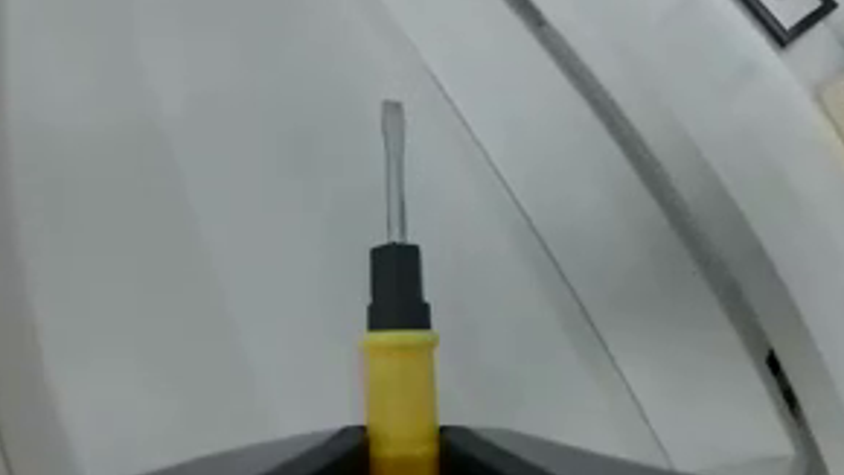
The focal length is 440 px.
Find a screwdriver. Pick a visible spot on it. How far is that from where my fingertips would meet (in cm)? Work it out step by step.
Where the fingertips would meet: pixel (436, 418), depth ≈ 11.0 cm
Screwdriver: pixel (403, 354), depth ≈ 10.8 cm
Forward = object depth - fingertip depth = 10.8 - 11.0 = -0.2 cm
Right of the fingertips ≈ -0.9 cm
Down from the fingertips ≈ -1.8 cm
Total distance = √(forward² + right² + down²) = √((-0.2)² + (-0.9)² + (-1.8)²) = 2.0 cm
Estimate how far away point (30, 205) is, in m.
0.150
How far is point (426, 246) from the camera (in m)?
0.225
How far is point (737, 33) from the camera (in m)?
0.354
